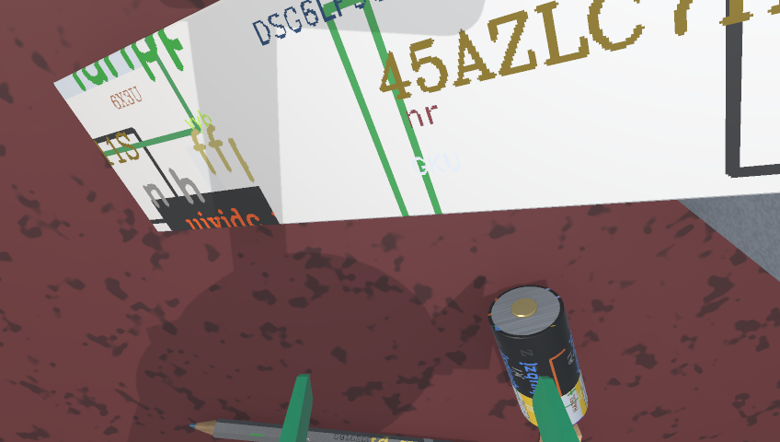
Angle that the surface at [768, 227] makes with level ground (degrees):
90
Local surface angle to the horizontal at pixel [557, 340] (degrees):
32
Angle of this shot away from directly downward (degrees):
29
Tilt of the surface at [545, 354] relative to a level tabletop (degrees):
8
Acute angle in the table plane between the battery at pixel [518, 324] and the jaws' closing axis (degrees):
68
